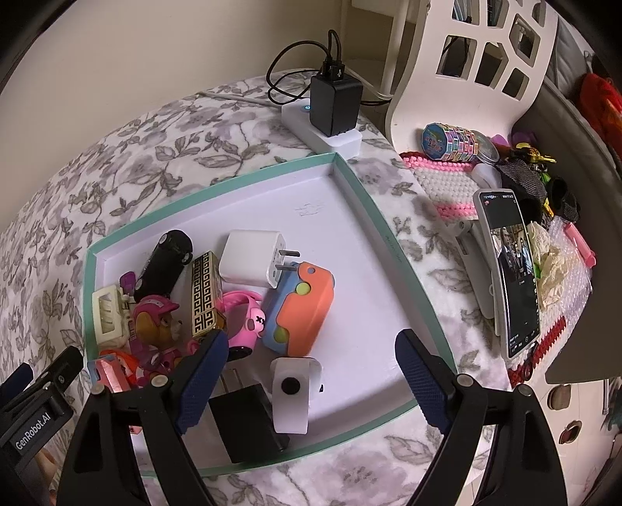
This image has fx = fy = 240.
Q: Distance of the spot at column 146, row 283 from the lens? Give it in cm.
A: 16.0
Q: Distance of the spot at column 282, row 145 from the lens? Give it in cm.
A: 26.5
Q: Distance of the spot at column 373, row 404 from the lens? Give it in cm.
A: 15.7
Q: Distance of the spot at column 414, row 248 from the lens? Give it in cm.
A: 21.2
